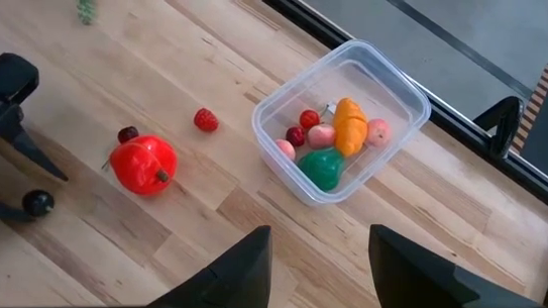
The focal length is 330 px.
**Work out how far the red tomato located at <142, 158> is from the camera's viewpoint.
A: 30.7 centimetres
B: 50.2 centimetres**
A

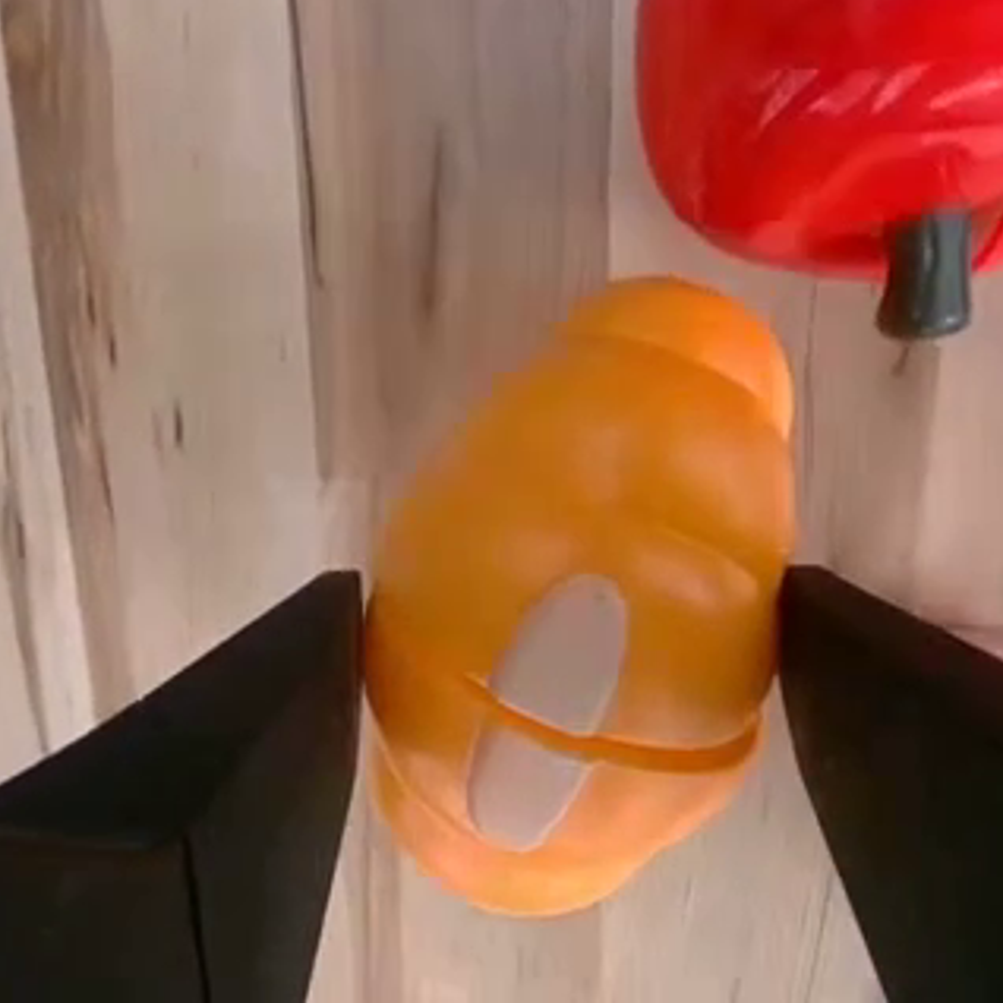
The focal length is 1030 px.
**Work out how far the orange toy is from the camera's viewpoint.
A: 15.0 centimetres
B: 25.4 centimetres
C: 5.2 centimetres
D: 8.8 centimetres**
D

